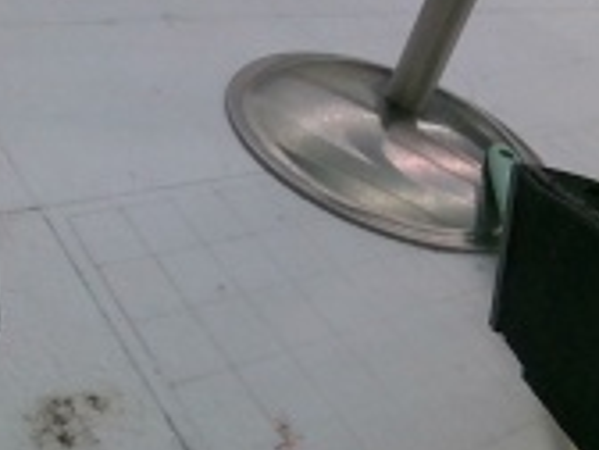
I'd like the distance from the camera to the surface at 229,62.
37.1 cm
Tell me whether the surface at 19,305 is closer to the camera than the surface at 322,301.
yes
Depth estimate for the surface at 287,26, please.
42.6 cm
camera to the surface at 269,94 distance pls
34.4 cm
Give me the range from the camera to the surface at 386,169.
32.3 cm
